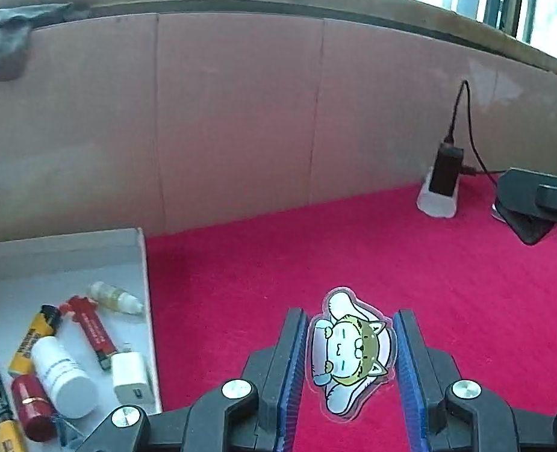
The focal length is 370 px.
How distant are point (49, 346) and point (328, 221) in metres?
0.344

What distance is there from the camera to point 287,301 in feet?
1.097

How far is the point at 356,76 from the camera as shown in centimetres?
44.1

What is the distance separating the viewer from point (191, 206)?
0.425m

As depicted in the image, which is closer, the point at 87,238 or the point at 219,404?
the point at 219,404

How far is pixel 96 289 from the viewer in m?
0.301

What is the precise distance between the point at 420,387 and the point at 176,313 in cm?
27.2

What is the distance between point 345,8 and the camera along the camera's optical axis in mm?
434

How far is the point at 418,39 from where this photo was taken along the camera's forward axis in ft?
1.483

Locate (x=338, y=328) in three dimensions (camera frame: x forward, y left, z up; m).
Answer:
(0.113, -0.018, -0.032)

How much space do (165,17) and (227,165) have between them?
181mm

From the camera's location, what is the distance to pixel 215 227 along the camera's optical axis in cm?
44.3

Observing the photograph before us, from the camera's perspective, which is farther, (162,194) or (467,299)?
(162,194)

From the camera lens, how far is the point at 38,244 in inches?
12.77

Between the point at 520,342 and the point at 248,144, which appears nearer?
the point at 520,342

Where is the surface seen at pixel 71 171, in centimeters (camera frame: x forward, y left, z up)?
(34.3, 21.8, 5.6)

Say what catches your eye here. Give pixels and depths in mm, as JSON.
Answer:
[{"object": "cardboard wall", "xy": [233, 109], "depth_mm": 396}, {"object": "flat cartoon cat sticker", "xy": [350, 359], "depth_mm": 107}]

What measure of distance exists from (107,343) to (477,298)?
1.130 feet
